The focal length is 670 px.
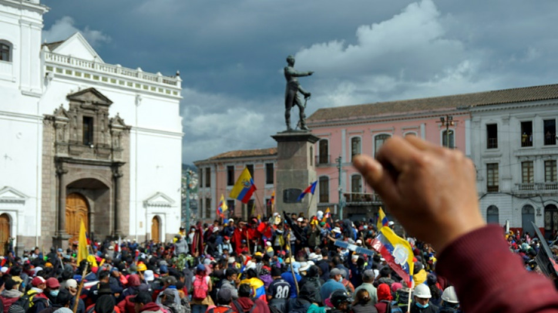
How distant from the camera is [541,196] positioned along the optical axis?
4166cm

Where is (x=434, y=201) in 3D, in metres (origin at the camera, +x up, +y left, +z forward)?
(-0.07, -0.24, 1.05)

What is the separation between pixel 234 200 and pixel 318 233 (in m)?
39.1

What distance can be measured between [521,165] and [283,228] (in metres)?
29.3

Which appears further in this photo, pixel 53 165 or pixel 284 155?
pixel 53 165

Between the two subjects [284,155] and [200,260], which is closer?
[200,260]

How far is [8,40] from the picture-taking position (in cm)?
3275

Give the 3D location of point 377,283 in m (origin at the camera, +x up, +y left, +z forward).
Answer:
(-1.64, -1.28, 8.69)

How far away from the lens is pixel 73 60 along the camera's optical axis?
35.4m

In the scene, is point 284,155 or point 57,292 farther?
point 284,155

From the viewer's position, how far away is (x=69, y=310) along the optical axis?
665 centimetres

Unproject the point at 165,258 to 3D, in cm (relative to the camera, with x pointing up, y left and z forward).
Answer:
(-280, 312, 1856)

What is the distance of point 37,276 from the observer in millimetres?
10492

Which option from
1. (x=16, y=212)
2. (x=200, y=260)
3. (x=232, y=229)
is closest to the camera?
(x=200, y=260)

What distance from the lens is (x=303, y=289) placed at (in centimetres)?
798

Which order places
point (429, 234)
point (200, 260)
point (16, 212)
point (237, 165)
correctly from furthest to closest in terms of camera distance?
1. point (237, 165)
2. point (16, 212)
3. point (200, 260)
4. point (429, 234)

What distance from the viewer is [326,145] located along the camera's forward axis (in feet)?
165

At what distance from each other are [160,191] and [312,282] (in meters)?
31.7

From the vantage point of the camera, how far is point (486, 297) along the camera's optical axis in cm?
99

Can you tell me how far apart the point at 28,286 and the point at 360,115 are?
3981 cm

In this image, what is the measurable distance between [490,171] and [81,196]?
2571 centimetres

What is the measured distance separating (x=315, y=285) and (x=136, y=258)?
1121cm

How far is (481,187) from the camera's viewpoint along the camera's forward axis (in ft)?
145
